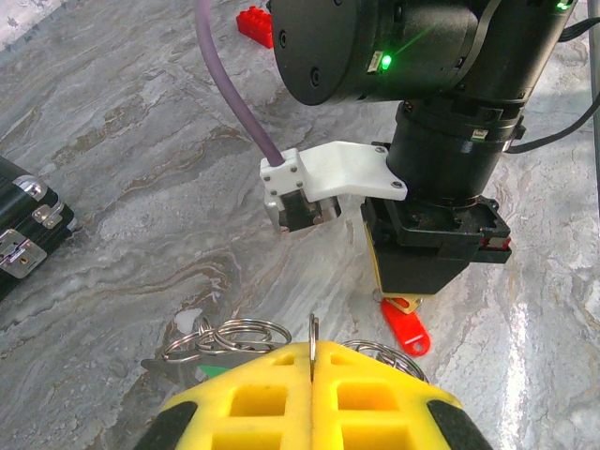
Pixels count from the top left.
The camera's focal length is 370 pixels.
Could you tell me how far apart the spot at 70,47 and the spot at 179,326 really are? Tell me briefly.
Best guess: 44.0 centimeters.
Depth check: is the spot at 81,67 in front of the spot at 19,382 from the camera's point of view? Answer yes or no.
no
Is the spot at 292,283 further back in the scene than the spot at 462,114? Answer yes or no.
yes
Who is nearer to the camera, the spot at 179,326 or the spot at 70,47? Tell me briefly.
The spot at 179,326 is nearer the lens.
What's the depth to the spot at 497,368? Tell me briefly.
The spot at 497,368 sits about 24.9 centimeters away.
